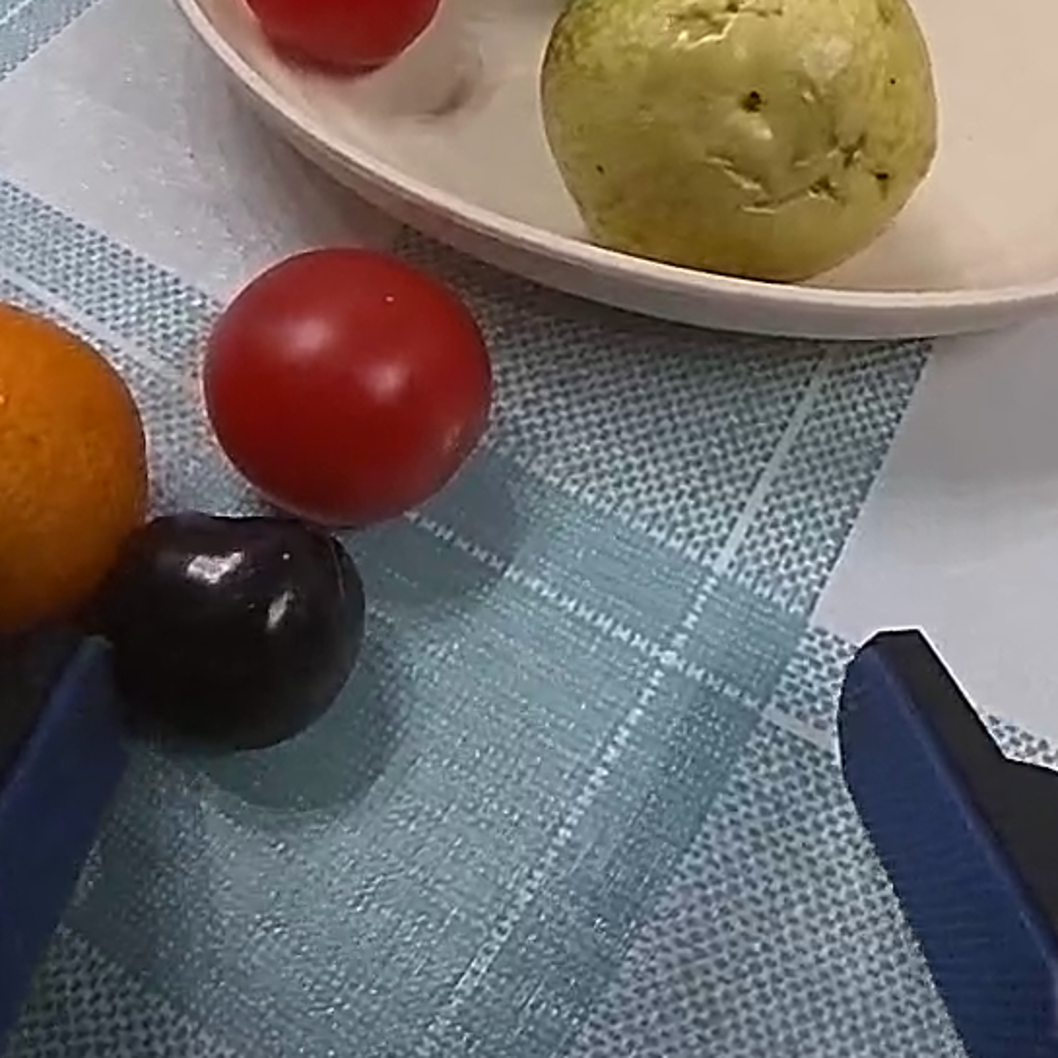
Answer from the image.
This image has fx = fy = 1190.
> Quick one: the tomato at pixel [346, 385] wider than 16 millimeters? (yes/no)
yes
> Does the dark plum need to be pushed right or left to be horizontally centred in the photo?
right
> For moving the dark plum to the tomato at pixel [346, 385], state the direction in the image: up or down.
up
> Does the tomato at pixel [346, 385] need moving right or left to be centred horizontally in the frame?
right
